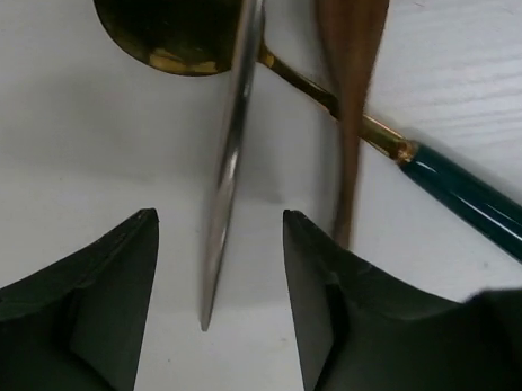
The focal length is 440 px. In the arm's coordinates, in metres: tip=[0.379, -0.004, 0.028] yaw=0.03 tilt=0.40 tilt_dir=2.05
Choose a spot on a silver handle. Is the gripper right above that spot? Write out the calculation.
Silver handle: at (226, 198)
Going straight down, the gripper lands at: (224, 199)
Gap right in the picture ≈ 0.001 m
Gap up in the picture ≈ 0.000 m
Picture right, in the arm's axes = (cos(yaw), sin(yaw)) = (cos(0.03), sin(0.03)) = (1.000, 0.030)
Picture up, in the arm's axes = (-sin(yaw), cos(yaw)) = (-0.030, 1.000)
Move = gap right × picture right + gap up × picture up = 0.001 × (1.000, 0.030) + 0.000 × (-0.030, 1.000) = (0.001, 0.000) m
Target = tip + move = (0.379, -0.004) + (0.001, 0.000) = (0.380, -0.004) m
Distance to move = √(0.001² + 0.000²) = 0.001 m
Lined up (within 0.02 m)? 0.001 < 0.02, so yes
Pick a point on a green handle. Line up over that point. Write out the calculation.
Green handle: at (488, 210)
Going straight down, the gripper lands at: (224, 199)
Gap right in the picture ≈ 0.085 m
Gap up in the picture ≈ 0.009 m, ignoring height (the point only appears below the landing spot because of the viewpoint)
Picture right, in the arm's axes = (cos(yaw), sin(yaw)) = (cos(0.03), sin(0.03)) = (1.000, 0.030)
Picture up, in the arm's axes = (-sin(yaw), cos(yaw)) = (-0.030, 1.000)
Move = gap right × picture right + gap up × picture up = 0.085 × (1.000, 0.030) + 0.009 × (-0.030, 1.000) = (0.085, 0.012) m
Target = tip + move = (0.379, -0.004) + (0.085, 0.012) = (0.464, 0.008) m
Distance to move = √(0.085² + 0.012²) = 0.086 m
Lined up before the move (within 0.02 m)? 0.086 ≥ 0.02, so no
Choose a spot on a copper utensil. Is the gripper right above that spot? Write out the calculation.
Copper utensil: at (355, 29)
Going straight down, the gripper lands at: (224, 199)
Gap right in the picture ≈ 0.038 m
Gap up in the picture ≈ 0.062 m
Picture right, in the arm's axes = (cos(yaw), sin(yaw)) = (cos(0.03), sin(0.03)) = (1.000, 0.030)
Picture up, in the arm's axes = (-sin(yaw), cos(yaw)) = (-0.030, 1.000)
Move = gap right × picture right + gap up × picture up = 0.038 × (1.000, 0.030) + 0.062 × (-0.030, 1.000) = (0.036, 0.063) m
Target = tip + move = (0.379, -0.004) + (0.036, 0.063) = (0.415, 0.059) m
Distance to move = √(0.036² + 0.063²) = 0.073 m
Lined up (within 0.02 m)? 0.073 ≥ 0.02, so no
